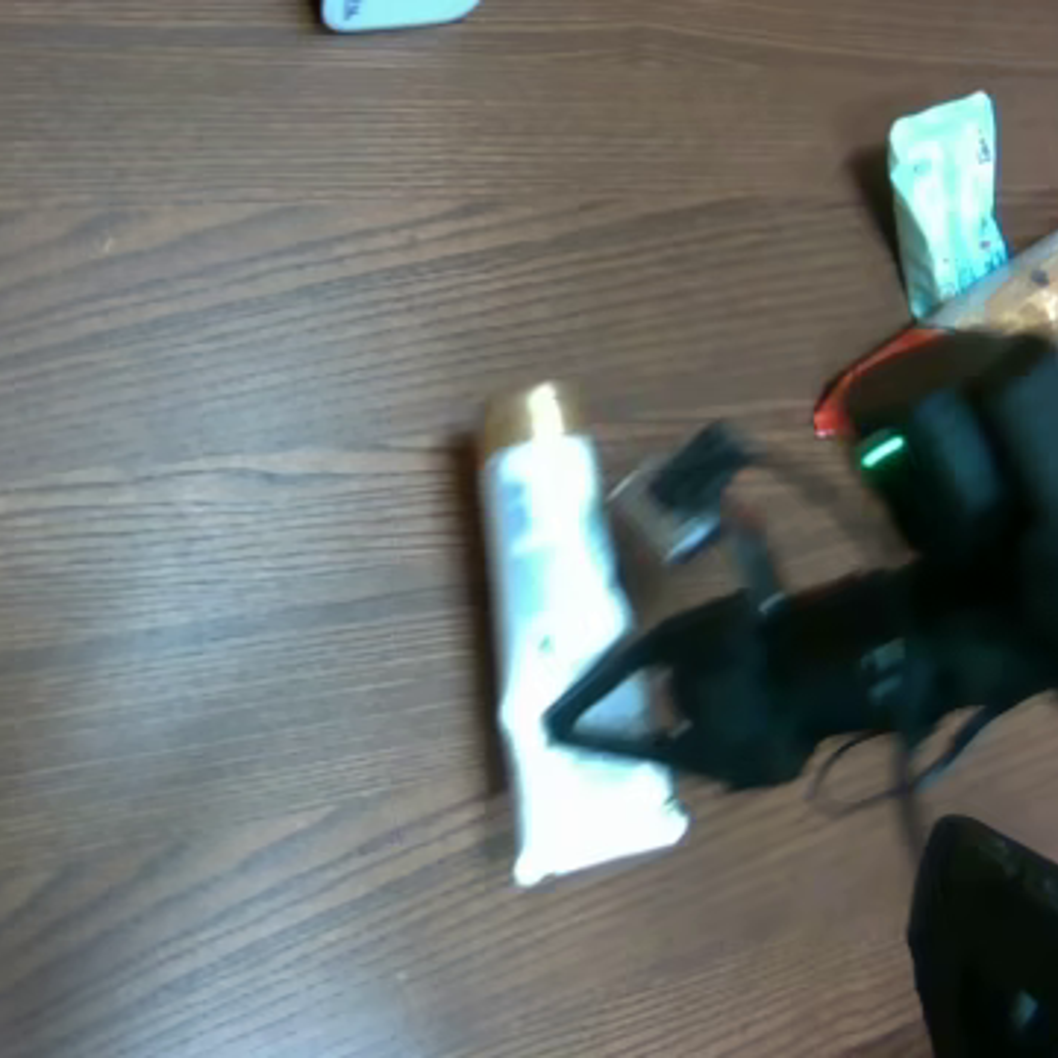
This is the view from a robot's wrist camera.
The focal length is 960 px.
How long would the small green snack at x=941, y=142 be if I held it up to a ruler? The real-world length of the small green snack at x=941, y=142 comes to approximately 110 mm.
